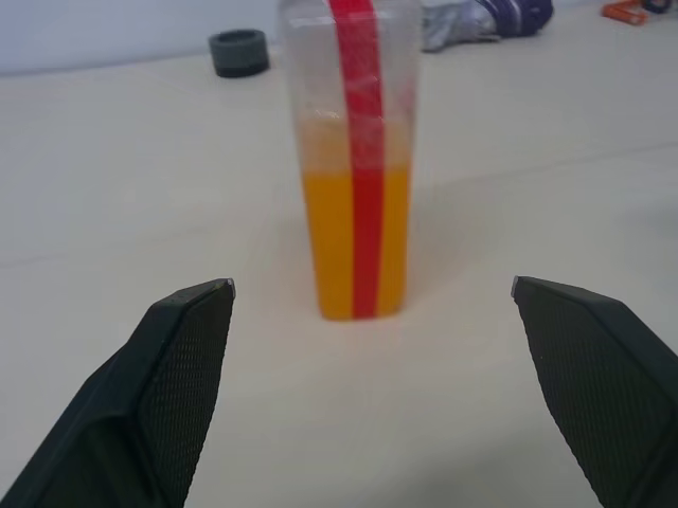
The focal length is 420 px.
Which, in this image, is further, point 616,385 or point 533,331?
point 533,331

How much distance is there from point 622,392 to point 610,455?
1.2cm

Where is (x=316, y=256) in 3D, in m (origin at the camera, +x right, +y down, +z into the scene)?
(-0.010, 0.000, 0.176)

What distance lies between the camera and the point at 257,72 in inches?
17.98

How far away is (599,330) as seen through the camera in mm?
71

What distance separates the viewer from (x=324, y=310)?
194 millimetres

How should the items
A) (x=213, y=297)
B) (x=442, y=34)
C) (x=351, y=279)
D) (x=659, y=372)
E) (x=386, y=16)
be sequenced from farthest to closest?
(x=442, y=34) > (x=351, y=279) > (x=386, y=16) > (x=213, y=297) > (x=659, y=372)

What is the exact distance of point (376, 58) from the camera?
0.133 m

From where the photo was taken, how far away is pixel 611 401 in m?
0.068

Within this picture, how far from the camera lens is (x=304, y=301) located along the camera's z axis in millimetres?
206

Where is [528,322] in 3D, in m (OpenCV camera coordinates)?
(0.043, 0.015, 0.097)

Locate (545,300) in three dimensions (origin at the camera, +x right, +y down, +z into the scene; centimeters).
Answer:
(4.3, 0.9, 8.9)

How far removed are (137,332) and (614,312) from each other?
83 mm

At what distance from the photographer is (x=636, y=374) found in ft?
0.206

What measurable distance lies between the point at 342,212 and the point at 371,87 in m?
0.047

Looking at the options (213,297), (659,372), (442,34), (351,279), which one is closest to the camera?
(659,372)

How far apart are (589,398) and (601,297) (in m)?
0.019

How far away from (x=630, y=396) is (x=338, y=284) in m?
0.128

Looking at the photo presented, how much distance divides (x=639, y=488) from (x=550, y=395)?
25 mm

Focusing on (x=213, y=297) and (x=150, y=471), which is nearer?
(x=150, y=471)

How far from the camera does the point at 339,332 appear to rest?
0.625 ft

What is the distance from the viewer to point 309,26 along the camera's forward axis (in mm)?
130

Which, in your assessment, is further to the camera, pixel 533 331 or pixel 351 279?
pixel 351 279
